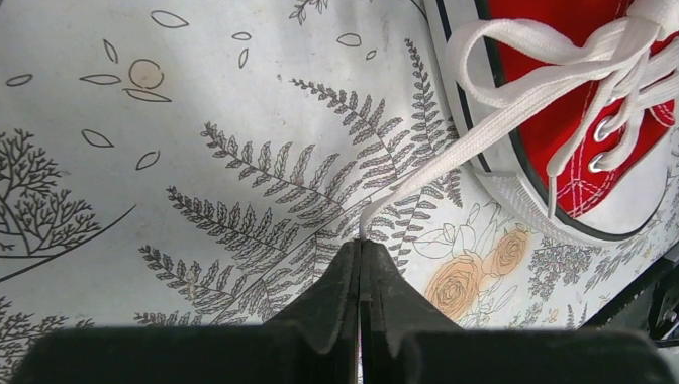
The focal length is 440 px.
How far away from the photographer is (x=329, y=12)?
0.420 feet

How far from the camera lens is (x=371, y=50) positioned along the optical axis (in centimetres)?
13.9

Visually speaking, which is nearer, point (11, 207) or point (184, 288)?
point (11, 207)

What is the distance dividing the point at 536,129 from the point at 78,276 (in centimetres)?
14.3

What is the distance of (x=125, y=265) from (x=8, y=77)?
0.052 metres

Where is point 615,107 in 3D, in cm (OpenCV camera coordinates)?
(9.5, -2.9, 14.1)

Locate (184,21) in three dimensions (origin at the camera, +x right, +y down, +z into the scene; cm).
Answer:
(-3.8, -4.2, 10.9)

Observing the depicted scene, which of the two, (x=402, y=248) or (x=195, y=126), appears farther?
(x=402, y=248)

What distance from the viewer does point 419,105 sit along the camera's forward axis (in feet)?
0.515

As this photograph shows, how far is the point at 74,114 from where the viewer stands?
10.4cm

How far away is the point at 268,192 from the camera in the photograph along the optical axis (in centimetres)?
13.6

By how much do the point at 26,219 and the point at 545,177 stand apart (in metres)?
0.157

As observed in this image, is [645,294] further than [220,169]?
Yes

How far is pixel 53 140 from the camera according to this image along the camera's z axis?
4.08 inches

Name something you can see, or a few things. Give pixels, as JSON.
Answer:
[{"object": "white lace", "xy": [468, 142]}]

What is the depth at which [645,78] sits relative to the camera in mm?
144

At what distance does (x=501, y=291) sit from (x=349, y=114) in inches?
5.75

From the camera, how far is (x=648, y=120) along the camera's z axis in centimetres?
16.4
